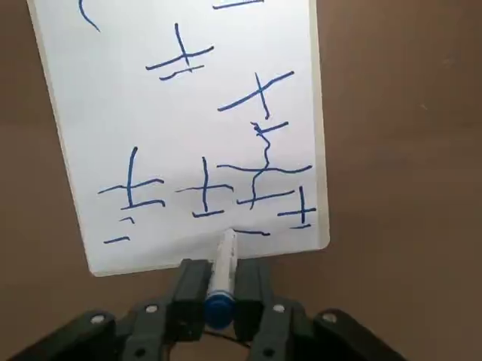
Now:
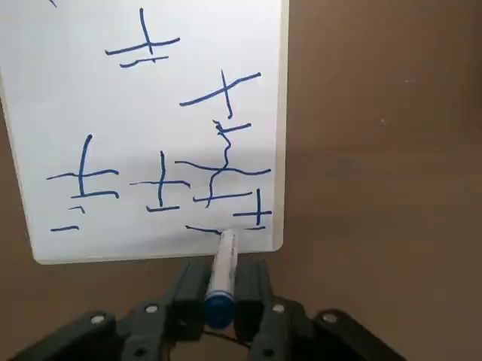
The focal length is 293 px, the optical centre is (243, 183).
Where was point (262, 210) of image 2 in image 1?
[306, 207]
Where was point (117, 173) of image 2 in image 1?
[163, 182]
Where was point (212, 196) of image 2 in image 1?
[255, 197]
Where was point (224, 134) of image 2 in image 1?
[263, 134]
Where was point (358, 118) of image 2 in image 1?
[397, 106]
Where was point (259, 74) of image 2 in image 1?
[292, 72]
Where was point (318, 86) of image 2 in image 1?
[352, 78]
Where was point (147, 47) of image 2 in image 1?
[183, 59]
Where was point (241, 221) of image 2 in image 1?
[286, 220]
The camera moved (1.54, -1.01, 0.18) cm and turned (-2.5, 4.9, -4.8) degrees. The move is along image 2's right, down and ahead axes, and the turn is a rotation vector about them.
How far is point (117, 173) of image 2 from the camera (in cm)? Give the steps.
Match in image 1: (163, 182)
Lens distortion: small
With the camera's turn undone = (163, 182) rotated by (2.5, -4.9, 4.8) degrees = (136, 161)
Disparity in x = 136 - 117 = 19 px
Pixels from centre = 136 - 243 = -107 px
Depth = (focal length * move right - pixels from centre * move ahead) / disparity = (293 * 1.54 - (-107) * 0.18) / 19 = (451.22 - (-19.26)) / 19 = 470.48 / 19 = 24.8 cm
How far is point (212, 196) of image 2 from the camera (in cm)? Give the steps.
Match in image 1: (255, 197)
Lens distortion: small
With the camera's turn undone = (255, 197) rotated by (2.5, -4.9, 4.8) degrees = (229, 184)
Disparity in x = 229 - 212 = 17 px
Pixels from centre = 229 - 243 = -14 px
Depth = (focal length * move right - pixels from centre * move ahead) / disparity = (293 * 1.54 - (-14) * 0.18) / 17 = (451.22 - (-2.52)) / 17 = 453.74 / 17 = 26.7 cm
